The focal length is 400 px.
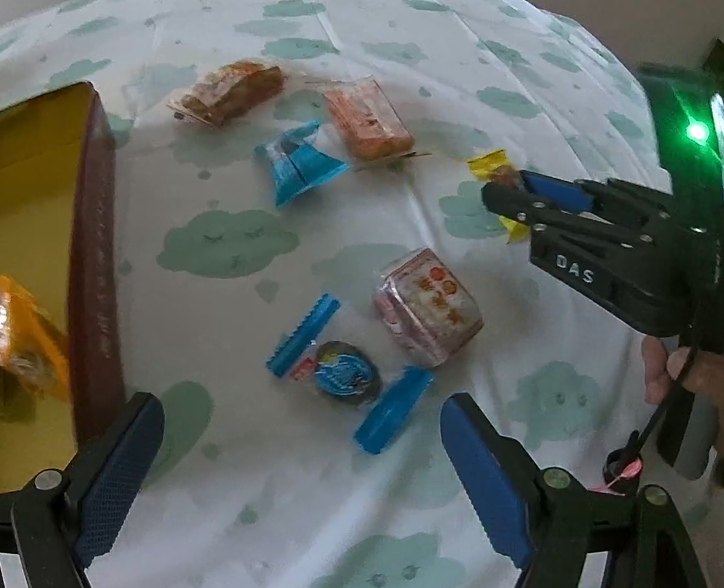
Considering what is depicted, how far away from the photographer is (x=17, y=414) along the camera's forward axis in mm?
132

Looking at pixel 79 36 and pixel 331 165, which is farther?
pixel 79 36

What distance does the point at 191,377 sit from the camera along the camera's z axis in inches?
6.40

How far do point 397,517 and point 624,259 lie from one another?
0.469 ft

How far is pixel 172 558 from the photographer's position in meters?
0.124

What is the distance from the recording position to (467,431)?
0.096 meters

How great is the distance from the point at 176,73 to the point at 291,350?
0.253 m

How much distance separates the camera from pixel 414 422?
0.568ft

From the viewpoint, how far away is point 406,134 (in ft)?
0.762

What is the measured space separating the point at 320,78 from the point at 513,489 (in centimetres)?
30.1

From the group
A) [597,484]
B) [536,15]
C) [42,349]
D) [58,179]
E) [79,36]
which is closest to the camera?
[42,349]

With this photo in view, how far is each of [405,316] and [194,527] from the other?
5.12 inches

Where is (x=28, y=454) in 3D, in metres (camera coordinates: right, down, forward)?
(-0.154, 0.079, 0.126)

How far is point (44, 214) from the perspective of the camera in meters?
0.182

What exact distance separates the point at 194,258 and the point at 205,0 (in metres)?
0.362

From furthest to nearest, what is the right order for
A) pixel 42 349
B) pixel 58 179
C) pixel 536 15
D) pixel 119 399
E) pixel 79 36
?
pixel 536 15 > pixel 79 36 > pixel 58 179 > pixel 119 399 > pixel 42 349

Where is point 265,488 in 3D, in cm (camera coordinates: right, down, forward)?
(-3.8, 8.2, 14.8)

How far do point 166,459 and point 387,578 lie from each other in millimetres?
109

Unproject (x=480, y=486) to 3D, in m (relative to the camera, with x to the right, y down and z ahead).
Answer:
(0.030, 0.047, 0.086)

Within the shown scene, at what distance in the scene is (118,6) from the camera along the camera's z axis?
32.1 cm

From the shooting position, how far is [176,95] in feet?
0.809

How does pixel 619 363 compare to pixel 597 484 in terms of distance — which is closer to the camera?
pixel 597 484

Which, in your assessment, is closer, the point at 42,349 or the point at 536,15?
the point at 42,349
